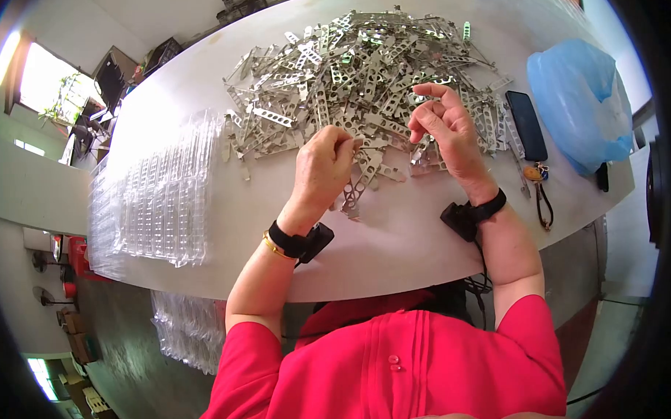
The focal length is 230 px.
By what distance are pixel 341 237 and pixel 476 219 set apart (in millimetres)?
225

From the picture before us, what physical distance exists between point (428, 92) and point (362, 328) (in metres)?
0.326

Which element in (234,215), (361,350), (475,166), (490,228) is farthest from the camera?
(234,215)

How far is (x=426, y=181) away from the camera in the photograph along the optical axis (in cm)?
37.5

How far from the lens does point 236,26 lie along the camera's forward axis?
50.7 centimetres

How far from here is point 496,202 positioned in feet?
0.867

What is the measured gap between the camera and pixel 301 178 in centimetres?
30.0

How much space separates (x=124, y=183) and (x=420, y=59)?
86.7 centimetres

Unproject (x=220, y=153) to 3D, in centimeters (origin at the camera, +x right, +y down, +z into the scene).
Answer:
(-25.7, -12.4, 44.6)

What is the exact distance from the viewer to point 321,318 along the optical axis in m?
0.464

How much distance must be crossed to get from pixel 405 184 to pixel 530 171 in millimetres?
282

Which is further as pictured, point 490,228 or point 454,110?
point 490,228

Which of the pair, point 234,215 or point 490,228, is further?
point 234,215

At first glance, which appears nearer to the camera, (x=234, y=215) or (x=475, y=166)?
(x=475, y=166)

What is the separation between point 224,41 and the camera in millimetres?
527

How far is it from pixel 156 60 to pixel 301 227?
2542 mm

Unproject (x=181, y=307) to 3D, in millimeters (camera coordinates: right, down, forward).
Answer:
(-550, 375, 619)

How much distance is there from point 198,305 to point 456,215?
777 millimetres

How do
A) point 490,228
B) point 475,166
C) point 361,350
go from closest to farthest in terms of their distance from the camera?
point 361,350, point 475,166, point 490,228

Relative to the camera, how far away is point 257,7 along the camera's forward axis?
1342mm

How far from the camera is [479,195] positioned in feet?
0.901

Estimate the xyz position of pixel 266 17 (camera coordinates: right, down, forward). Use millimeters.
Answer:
(-209, -603, 487)

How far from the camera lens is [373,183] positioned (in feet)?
1.242
